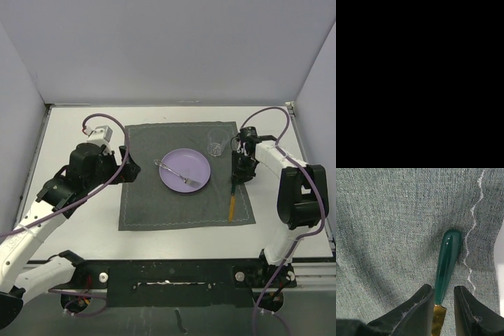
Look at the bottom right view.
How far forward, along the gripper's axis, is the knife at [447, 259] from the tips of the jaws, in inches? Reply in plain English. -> The approach depth from the fingertips to the knife at [447, 259] is about 0.8 in.
